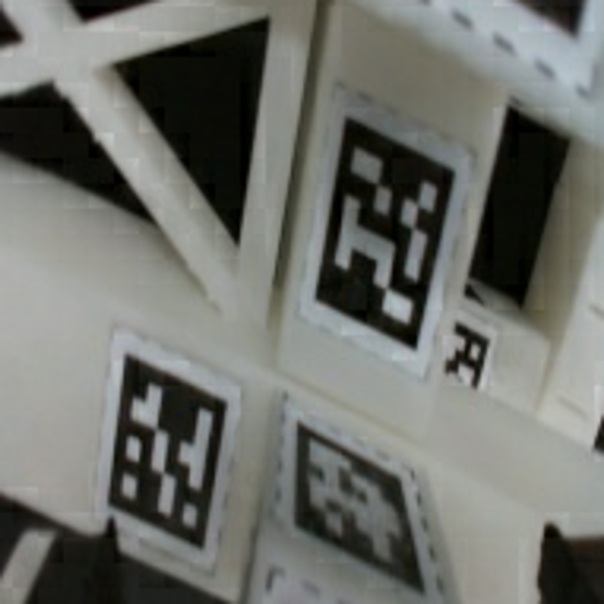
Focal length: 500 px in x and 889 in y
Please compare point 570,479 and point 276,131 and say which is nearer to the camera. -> Point 276,131.
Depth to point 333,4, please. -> 83 millimeters.
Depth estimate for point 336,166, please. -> 88 millimeters.
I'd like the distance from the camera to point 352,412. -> 96 millimeters.
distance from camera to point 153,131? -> 105 millimeters.
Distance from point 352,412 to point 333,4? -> 42 millimeters.
